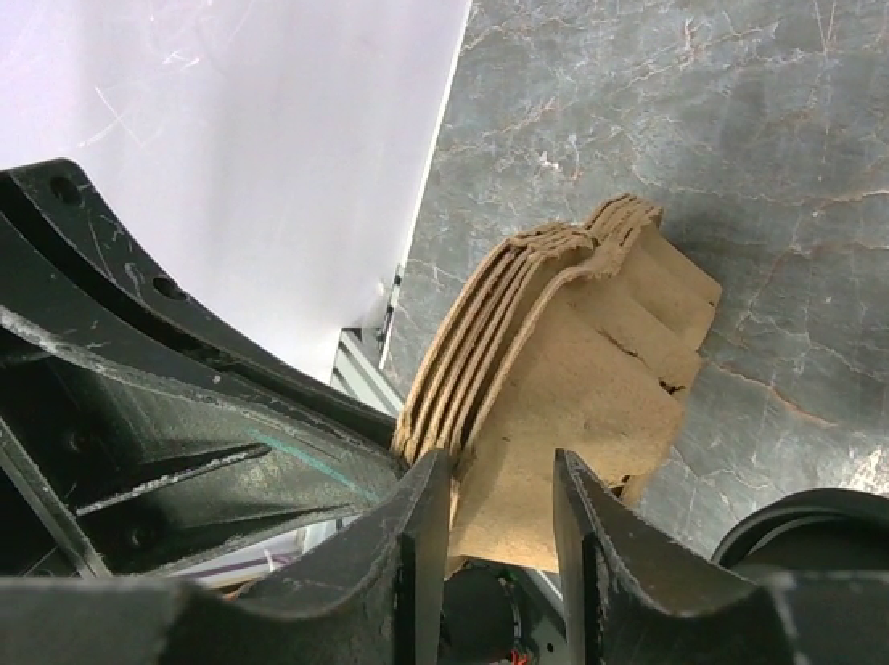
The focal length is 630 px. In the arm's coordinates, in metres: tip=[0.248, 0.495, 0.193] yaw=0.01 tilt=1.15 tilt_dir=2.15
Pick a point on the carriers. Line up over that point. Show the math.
Carriers: pixel (565, 359)
Where the gripper would land: (615, 449)
Gap right in the picture ~ -0.003 m
Gap up in the picture ~ 0.025 m
Picture right, in the arm's axes = (cos(yaw), sin(yaw)) = (cos(0.01), sin(0.01)) = (1.000, 0.010)
Picture up, in the arm's axes = (-sin(yaw), cos(yaw)) = (-0.010, 1.000)
Move = gap right * picture right + gap up * picture up = -0.003 * (1.000, 0.010) + 0.025 * (-0.010, 1.000) = (-0.003, 0.025) m
Target = tip + move = (0.248, 0.495) + (-0.003, 0.025) = (0.245, 0.520) m
Distance to move = sqrt((-0.003)**2 + 0.025**2) = 0.025 m
Lined up before moving (within 0.02 m)? 0.025 >= 0.02, so no
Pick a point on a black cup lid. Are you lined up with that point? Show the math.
Black cup lid: pixel (867, 526)
Where the gripper would land: (615, 449)
Gap right in the picture ~ 0.057 m
Gap up in the picture ~ -0.015 m
Picture right, in the arm's axes = (cos(yaw), sin(yaw)) = (cos(0.01), sin(0.01)) = (1.000, 0.010)
Picture up, in the arm's axes = (-sin(yaw), cos(yaw)) = (-0.010, 1.000)
Move = gap right * picture right + gap up * picture up = 0.057 * (1.000, 0.010) + (-0.015) * (-0.010, 1.000) = (0.057, -0.014) m
Target = tip + move = (0.248, 0.495) + (0.057, -0.014) = (0.305, 0.481) m
Distance to move = sqrt(0.057**2 + (-0.014)**2) = 0.059 m
Lined up (within 0.02 m)? 0.059 >= 0.02, so no
